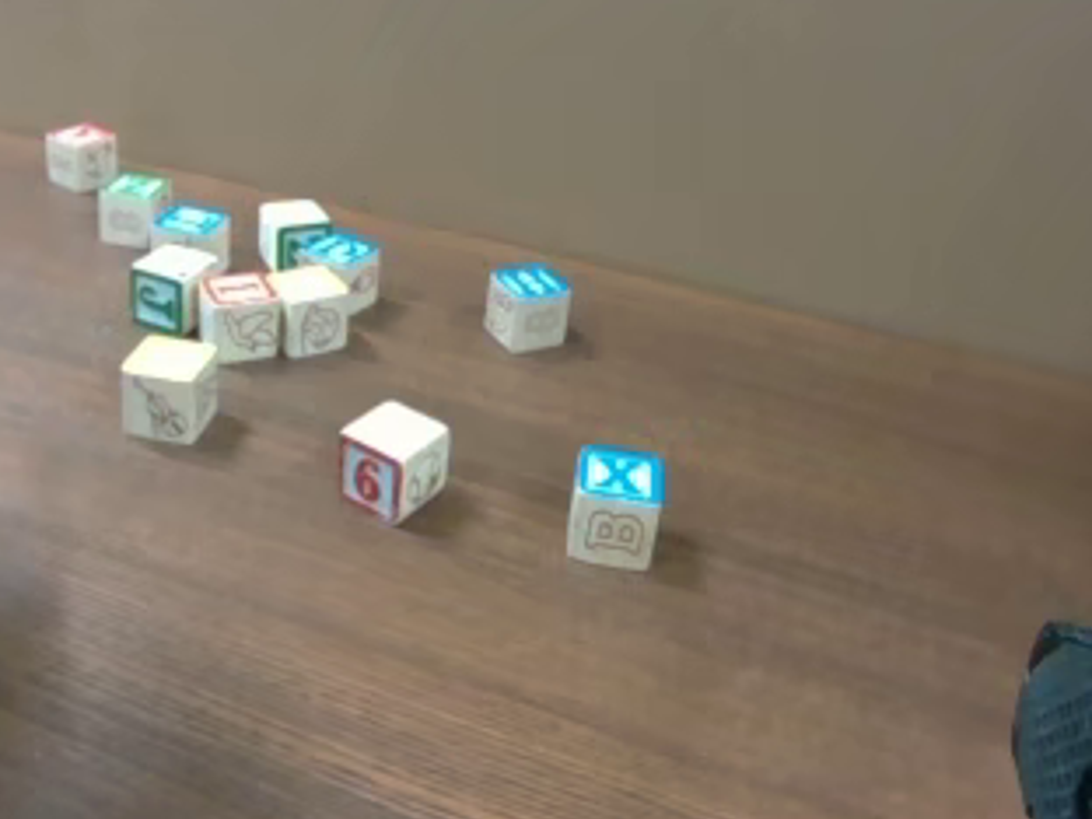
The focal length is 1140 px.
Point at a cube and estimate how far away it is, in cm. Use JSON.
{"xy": [393, 439], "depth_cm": 41.3}
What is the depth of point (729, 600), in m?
0.397
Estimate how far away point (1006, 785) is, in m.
0.332
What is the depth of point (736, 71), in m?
0.588
